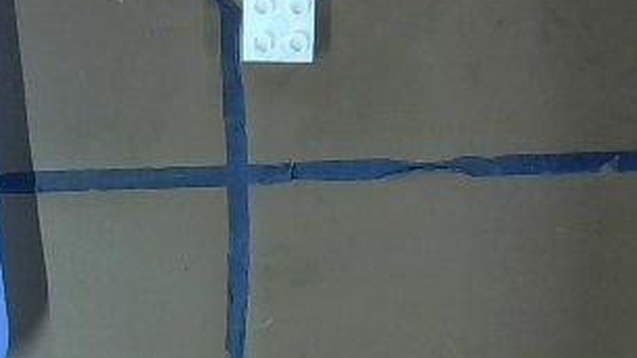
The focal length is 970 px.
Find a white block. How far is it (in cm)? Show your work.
Location: (279, 15)
Opposite edges: (242, 24), (315, 24)
Size in pixels = 315 - 242 = 73 px
Actual size ≈ 3.2 cm
Distance from the camera = focal length * actual size / size in pixels = 970 * 3.2 / 73 = 42.5 cm
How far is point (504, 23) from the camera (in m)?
0.45
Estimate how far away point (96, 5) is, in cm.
44.7
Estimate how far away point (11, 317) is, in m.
0.48
